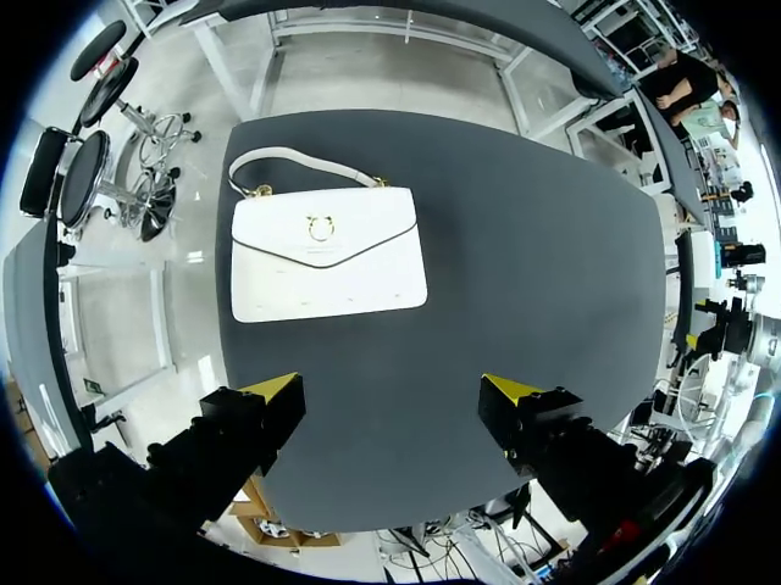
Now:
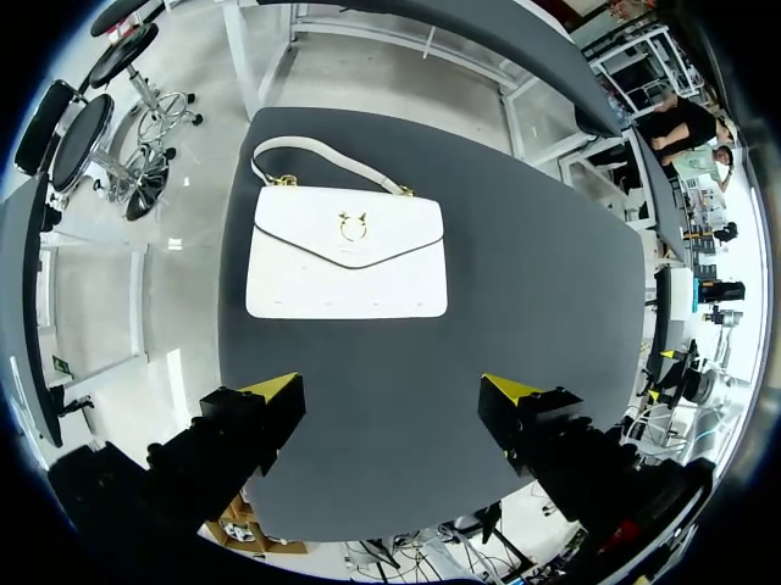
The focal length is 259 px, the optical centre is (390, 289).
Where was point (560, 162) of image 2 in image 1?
[568, 131]
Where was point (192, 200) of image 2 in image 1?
[203, 213]
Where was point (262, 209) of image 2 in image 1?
[237, 222]
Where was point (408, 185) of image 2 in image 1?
[381, 176]
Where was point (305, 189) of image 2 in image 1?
[277, 197]
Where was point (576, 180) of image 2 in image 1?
[587, 149]
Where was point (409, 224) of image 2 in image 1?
[379, 216]
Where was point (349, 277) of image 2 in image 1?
[321, 276]
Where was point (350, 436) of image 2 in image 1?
[351, 429]
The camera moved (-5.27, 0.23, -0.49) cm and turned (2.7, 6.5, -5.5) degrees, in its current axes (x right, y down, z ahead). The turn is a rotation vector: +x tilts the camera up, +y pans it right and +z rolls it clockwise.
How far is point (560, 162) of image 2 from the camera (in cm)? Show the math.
In image 1: (568, 131)
Lens distortion: too large to triangulate
Depth ~ 150.3 cm
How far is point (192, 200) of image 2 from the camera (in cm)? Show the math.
In image 1: (203, 213)
Lens distortion: too large to triangulate
Depth ~ 85.9 cm
